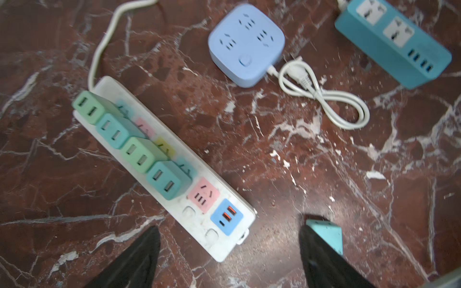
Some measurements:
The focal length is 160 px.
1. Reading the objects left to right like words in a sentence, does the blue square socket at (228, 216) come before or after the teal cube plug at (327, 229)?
before
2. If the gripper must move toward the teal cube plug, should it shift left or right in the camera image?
right
